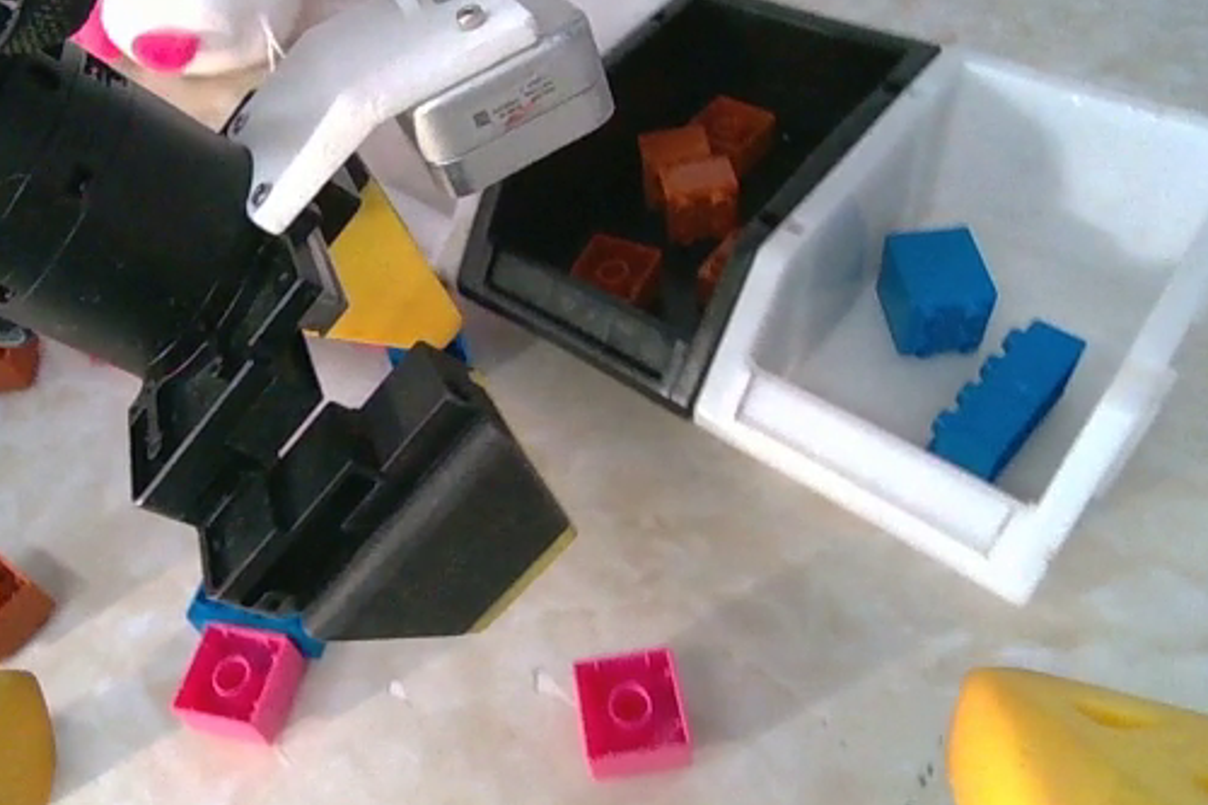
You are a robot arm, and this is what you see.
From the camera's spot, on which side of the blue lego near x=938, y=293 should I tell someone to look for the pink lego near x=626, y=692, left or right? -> Left
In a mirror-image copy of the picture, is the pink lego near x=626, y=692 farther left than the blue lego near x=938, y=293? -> No
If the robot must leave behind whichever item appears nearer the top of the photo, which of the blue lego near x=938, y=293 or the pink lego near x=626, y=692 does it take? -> The pink lego
